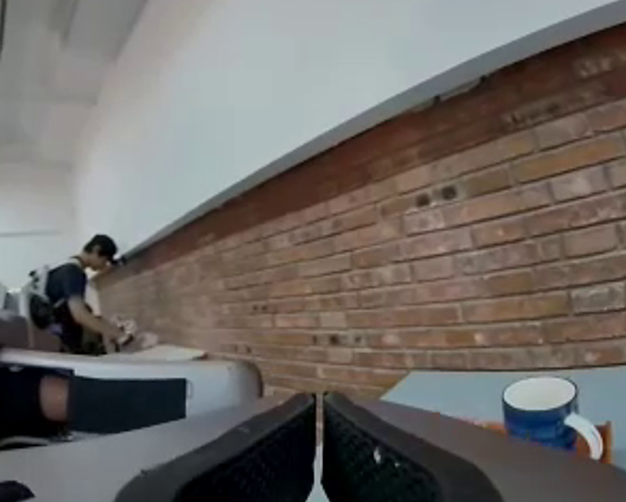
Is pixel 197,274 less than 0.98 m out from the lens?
No.
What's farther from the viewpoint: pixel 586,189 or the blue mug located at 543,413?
Pixel 586,189.
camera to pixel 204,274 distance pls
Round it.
Approx. 1.55 m.
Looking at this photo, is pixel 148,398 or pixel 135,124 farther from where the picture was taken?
Pixel 135,124.
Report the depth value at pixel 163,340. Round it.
Approx. 2.05 m.
